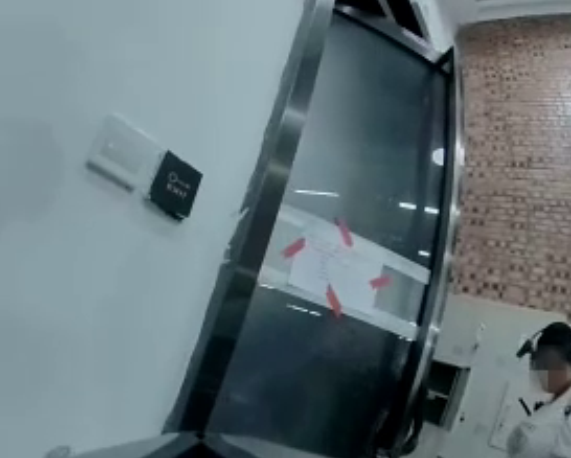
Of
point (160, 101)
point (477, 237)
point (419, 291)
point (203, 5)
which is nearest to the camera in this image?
point (160, 101)

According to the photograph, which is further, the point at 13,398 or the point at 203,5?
the point at 203,5

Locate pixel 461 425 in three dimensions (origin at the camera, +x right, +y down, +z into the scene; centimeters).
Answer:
(149.3, 146.3, 219.2)

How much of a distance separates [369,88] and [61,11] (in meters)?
0.943

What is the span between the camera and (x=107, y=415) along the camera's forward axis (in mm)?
416

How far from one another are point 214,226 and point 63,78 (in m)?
0.379

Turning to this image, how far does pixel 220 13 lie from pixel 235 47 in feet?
0.267

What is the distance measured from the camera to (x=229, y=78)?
0.666 meters

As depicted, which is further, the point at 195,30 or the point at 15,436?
the point at 195,30

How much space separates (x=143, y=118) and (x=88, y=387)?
468mm

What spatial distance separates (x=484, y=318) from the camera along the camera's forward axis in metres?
2.571

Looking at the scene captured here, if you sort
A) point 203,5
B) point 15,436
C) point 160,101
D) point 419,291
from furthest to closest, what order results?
point 419,291 → point 203,5 → point 160,101 → point 15,436

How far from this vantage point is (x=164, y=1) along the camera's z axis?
1.732 feet

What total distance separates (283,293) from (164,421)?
1.352ft

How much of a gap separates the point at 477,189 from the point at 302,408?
3.162 m

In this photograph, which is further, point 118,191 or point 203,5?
point 203,5

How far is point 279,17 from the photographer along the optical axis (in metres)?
0.823

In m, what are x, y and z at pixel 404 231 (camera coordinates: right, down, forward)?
(0.381, 0.001, 1.039)

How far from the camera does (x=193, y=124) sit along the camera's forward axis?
23.04 inches

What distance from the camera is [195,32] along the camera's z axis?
0.591 meters

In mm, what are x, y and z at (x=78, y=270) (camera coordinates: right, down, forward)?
(-303, 54, 396)

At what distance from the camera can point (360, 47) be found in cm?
112.3

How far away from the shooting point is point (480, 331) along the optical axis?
2.533 meters
